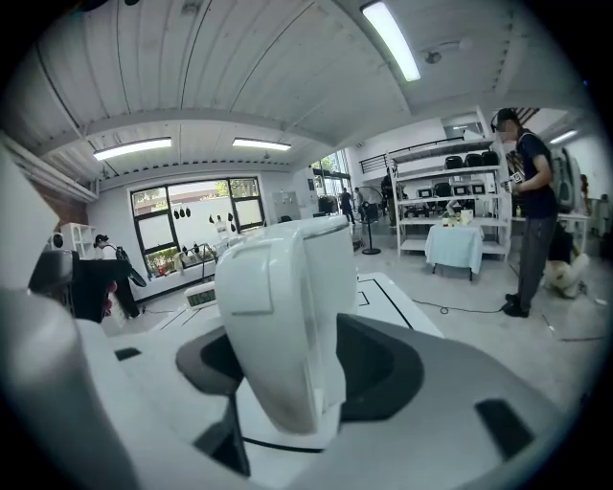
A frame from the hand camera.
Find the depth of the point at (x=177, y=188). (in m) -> 2.91 meters.
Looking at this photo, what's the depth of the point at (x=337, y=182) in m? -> 5.76 meters.
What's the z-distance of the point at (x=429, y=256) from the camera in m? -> 1.49 meters.
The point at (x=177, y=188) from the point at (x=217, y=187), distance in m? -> 1.07 meters.
